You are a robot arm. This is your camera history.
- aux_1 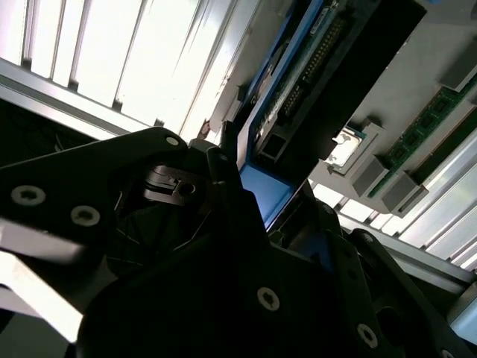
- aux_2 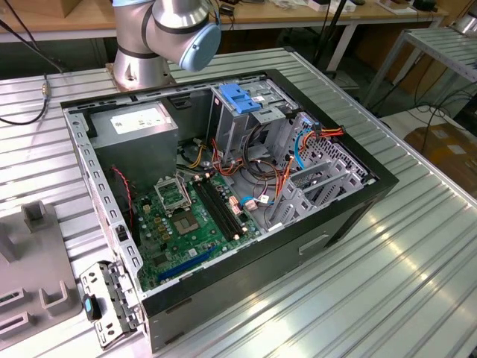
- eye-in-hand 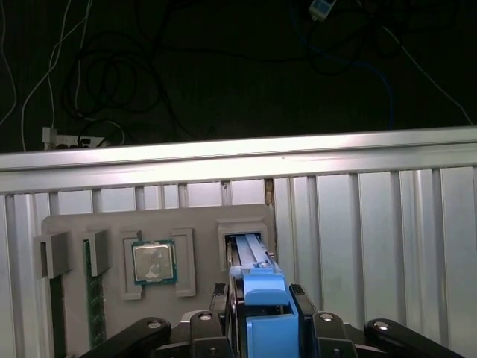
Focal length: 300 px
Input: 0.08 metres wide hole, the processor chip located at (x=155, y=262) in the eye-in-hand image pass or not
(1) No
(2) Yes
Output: (2)
